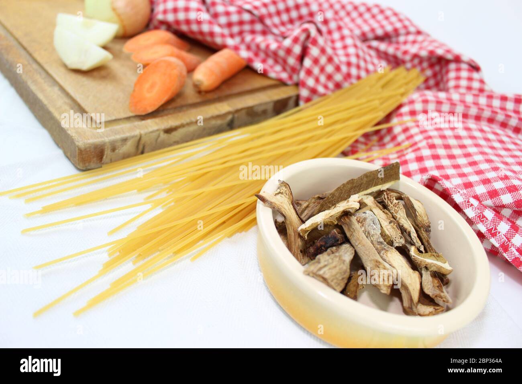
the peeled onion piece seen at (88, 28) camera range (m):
0.514
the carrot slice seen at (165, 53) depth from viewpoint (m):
0.519
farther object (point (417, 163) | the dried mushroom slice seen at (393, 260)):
point (417, 163)
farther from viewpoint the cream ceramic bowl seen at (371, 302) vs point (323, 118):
point (323, 118)
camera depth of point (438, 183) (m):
0.440
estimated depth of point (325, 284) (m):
0.341
